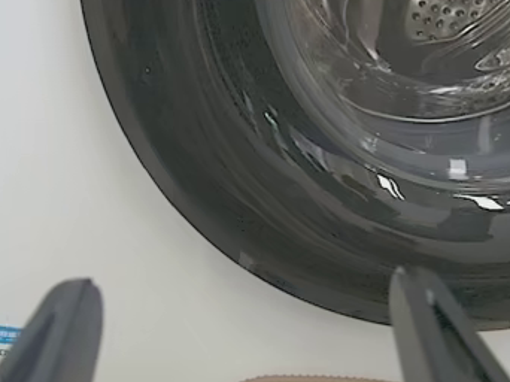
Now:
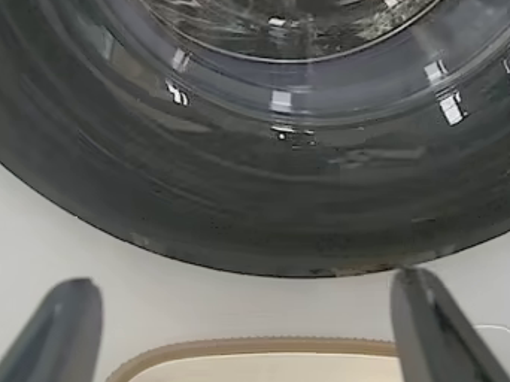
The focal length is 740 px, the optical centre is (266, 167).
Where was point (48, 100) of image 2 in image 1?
[217, 135]
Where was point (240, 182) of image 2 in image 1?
[374, 232]
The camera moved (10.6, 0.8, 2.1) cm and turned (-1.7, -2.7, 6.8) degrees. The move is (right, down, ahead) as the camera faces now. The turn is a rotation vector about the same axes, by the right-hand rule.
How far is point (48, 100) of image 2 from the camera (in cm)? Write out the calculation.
In image 1: (217, 135)
Lens distortion: small
Corrected for the turn = (217, 135) rotated by (1.7, 2.7, -6.8) degrees = (247, 117)
Parallax in x = 247 - 48 = 199 px
Pixels from centre = 247 - 266 = -19 px
Depth = (focal length * move right - pixels from centre * move ahead) / parallax = (740 * 10.6 - (-19) * 2.1) / 199 = (7844 - (-39.9)) / 199 = 7883.9 / 199 = 39.6 cm
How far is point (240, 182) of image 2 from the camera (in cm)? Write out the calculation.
In image 1: (374, 232)
Lens distortion: small
Corrected for the turn = (374, 232) rotated by (1.7, 2.7, -6.8) degrees = (415, 195)
Parallax in x = 415 - 240 = 175 px
Pixels from centre = 415 - 266 = 149 px
Depth = (focal length * move right - pixels from centre * move ahead) / parallax = (740 * 10.6 - 149 * 2.1) / 175 = (7844 - 312.9) / 175 = 7531.1 / 175 = 43.0 cm
